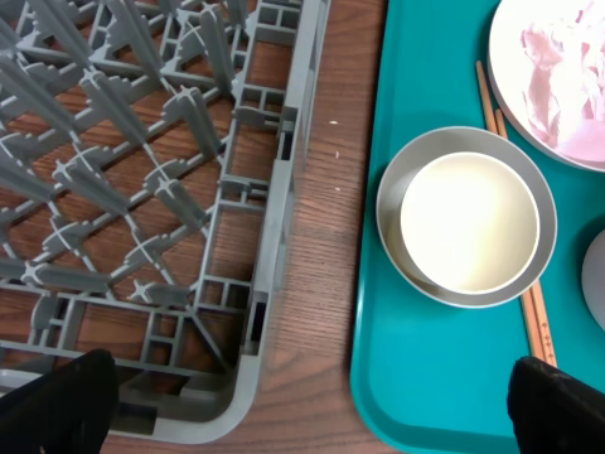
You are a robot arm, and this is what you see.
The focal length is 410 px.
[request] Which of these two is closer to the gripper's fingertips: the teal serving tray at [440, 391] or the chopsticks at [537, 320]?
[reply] The teal serving tray
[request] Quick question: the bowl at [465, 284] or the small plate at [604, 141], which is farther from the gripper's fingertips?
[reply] The small plate
